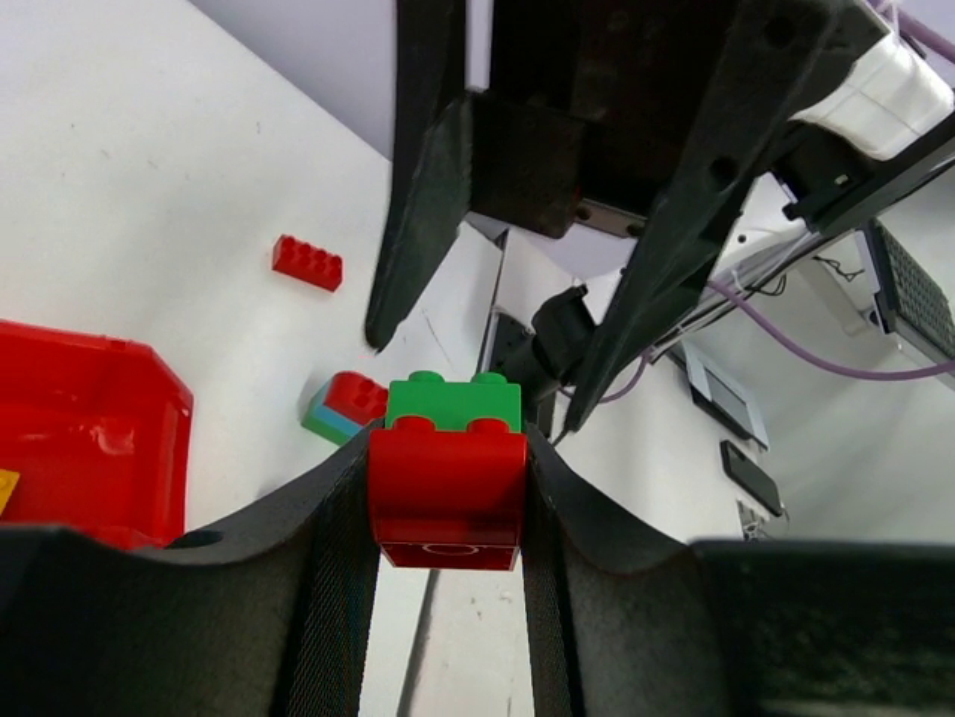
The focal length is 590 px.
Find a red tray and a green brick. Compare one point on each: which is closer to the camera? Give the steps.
Red tray: pixel (94, 410), depth ≈ 36.7 cm
Green brick: pixel (452, 404), depth ≈ 13.5 cm
Depths: 13.5 < 36.7
Answer: green brick
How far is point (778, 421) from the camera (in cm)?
117.4
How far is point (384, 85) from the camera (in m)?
0.720
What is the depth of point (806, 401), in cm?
113.0
